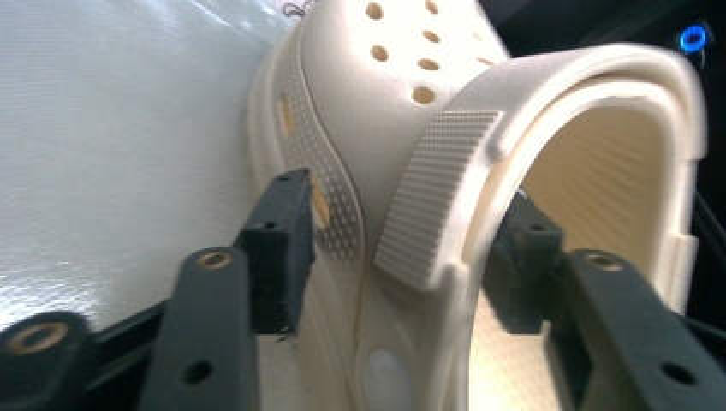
Q1. What's the z-distance of the point at (718, 184) from the camera, in millimeters?
A1. 874 millimeters.

